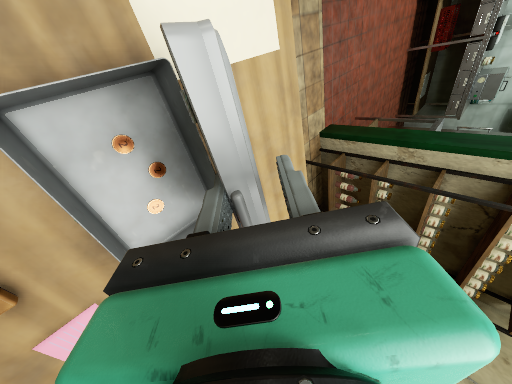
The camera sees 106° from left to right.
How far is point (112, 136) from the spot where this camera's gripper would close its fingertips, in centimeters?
20.3

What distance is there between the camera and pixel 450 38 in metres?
2.97

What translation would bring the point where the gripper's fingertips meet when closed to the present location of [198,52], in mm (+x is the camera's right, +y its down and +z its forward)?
(-25, -47, -76)

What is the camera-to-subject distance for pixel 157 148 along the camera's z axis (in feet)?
0.92

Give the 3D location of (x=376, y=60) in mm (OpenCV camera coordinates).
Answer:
(1539, -1679, 2472)

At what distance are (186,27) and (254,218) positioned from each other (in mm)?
116

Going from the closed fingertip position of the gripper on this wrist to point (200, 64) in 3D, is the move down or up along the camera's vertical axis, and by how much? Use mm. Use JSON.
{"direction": "up", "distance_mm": 43}

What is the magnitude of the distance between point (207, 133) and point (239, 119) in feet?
0.07

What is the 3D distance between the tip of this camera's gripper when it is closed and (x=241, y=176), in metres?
0.04

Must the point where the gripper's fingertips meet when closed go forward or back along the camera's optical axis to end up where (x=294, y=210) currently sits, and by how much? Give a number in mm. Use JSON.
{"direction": "back", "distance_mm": 63}

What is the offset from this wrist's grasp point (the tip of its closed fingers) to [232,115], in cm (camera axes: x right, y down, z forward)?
(-1.2, -2.5, -5.7)

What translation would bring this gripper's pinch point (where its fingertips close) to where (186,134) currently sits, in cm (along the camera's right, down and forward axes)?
(-10.2, -6.8, 12.4)

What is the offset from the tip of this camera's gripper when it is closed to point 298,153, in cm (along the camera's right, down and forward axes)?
(11.6, -8.7, 35.7)

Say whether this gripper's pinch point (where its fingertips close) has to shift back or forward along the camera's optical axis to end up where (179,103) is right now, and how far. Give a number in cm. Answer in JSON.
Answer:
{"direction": "forward", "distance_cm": 8.8}

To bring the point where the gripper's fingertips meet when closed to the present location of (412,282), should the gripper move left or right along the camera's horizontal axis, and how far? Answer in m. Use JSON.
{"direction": "right", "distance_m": 0.041}

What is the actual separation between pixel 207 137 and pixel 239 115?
0.075 feet

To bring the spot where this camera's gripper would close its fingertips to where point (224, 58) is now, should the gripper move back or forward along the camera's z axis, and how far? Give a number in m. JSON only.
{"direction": "back", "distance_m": 0.068}

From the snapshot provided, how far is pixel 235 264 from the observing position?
0.07m

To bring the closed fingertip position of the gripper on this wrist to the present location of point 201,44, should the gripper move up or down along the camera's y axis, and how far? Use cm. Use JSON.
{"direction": "up", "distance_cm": 5.0}

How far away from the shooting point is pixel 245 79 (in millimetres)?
348
